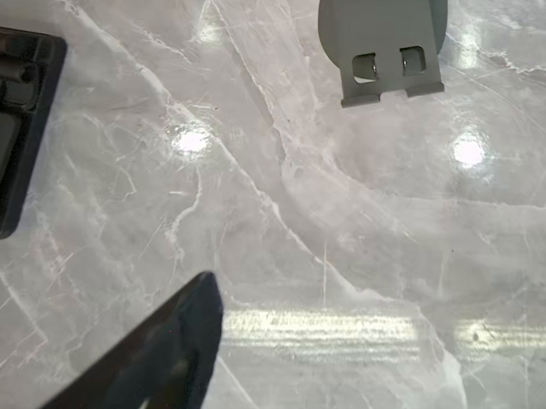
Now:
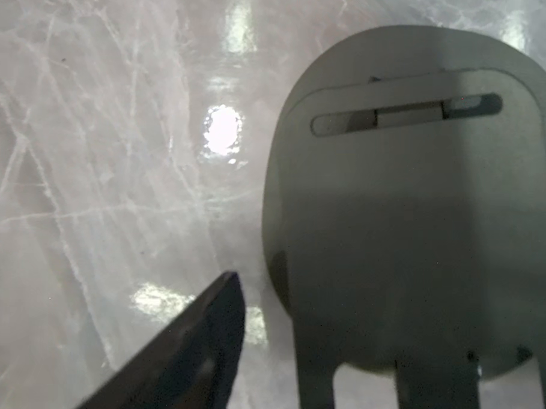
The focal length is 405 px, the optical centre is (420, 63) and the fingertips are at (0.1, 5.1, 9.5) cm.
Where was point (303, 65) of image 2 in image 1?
out of view
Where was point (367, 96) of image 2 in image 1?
out of view
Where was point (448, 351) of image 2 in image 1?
[393, 48]
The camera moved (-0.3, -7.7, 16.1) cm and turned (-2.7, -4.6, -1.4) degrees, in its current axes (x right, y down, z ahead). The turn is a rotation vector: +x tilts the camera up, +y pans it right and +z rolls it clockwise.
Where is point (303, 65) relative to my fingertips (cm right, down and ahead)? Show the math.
Same point in image 1: out of view, so can't triangulate
Depth ≈ 11.4 cm
Right of the camera = (x - centre x) * depth / focal length = (303 - 420) * 11.4 / 405 = -3.3 cm
Down from the camera = (y - centre y) * depth / focal length = (65 - 63) * 11.4 / 405 = 0.1 cm
Offset = (right, down, depth) - fingertips = (-3.3, 0.1, 11.4) - (0.1, 5.1, 9.5) = (-3.4, -5.0, 1.9) cm
Between the fingers? no
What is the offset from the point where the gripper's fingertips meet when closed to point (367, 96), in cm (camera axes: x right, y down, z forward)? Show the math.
Same point in image 1: out of view, so can't triangulate
Depth ≈ 9.2 cm
Right of the camera = (x - centre x) * depth / focal length = (367 - 420) * 9.2 / 405 = -1.2 cm
Down from the camera = (y - centre y) * depth / focal length = (96 - 63) * 9.2 / 405 = 0.7 cm
Offset = (right, down, depth) - fingertips = (-1.2, 0.7, 9.2) - (0.1, 5.1, 9.5) = (-1.3, -4.4, -0.3) cm
Between the fingers? no
